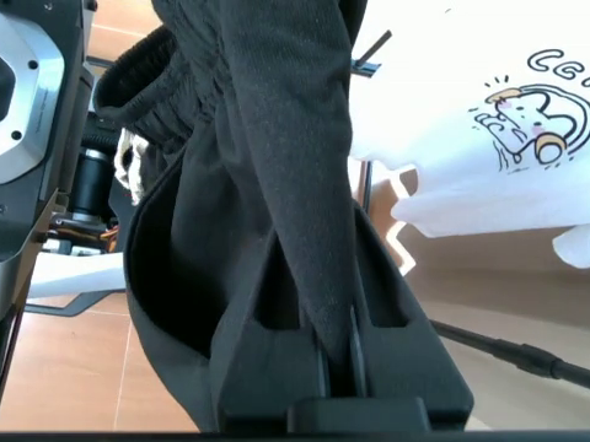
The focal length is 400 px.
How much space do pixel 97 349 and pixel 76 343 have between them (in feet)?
0.199

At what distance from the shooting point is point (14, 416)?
42.48 inches

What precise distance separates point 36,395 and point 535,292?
1.294 meters

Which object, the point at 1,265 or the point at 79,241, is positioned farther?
the point at 79,241

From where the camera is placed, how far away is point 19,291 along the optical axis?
1.006 ft

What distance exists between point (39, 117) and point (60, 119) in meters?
0.020

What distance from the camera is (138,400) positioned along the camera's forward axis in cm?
114.3

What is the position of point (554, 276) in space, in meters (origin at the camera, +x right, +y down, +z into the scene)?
(0.485, 0.104, 0.741)

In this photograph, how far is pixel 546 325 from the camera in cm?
75.3

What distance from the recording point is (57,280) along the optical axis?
844 mm

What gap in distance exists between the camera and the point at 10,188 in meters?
0.326

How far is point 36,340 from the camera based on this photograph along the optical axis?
1.099m

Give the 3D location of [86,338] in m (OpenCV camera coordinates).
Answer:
(-0.600, 0.338, 1.125)

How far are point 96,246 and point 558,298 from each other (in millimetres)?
954

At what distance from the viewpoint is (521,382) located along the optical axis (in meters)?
0.805

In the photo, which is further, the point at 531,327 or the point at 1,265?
the point at 531,327

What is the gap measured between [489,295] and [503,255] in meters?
0.104

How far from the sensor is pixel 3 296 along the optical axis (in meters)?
0.292

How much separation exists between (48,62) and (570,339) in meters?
0.854

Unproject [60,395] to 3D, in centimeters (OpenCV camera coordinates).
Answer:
(-66.6, 49.8, 110.5)
